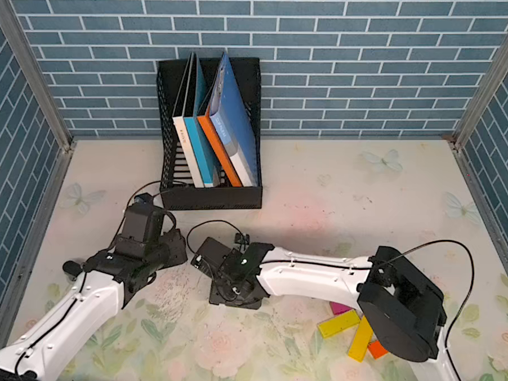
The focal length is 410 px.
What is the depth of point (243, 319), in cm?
89.5
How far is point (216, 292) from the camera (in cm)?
81.8
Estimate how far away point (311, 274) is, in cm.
59.7
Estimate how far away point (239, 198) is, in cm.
103.8
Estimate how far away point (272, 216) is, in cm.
107.9
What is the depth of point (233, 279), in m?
0.68
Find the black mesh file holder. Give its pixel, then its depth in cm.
(176, 187), 112.4 cm
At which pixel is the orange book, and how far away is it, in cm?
(234, 182), 101.3 cm
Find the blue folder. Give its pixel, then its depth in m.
(230, 122), 0.903 m
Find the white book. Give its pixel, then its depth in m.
(182, 127), 0.862 m
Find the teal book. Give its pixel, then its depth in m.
(200, 140), 0.898 m
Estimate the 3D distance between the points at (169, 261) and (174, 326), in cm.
19.1
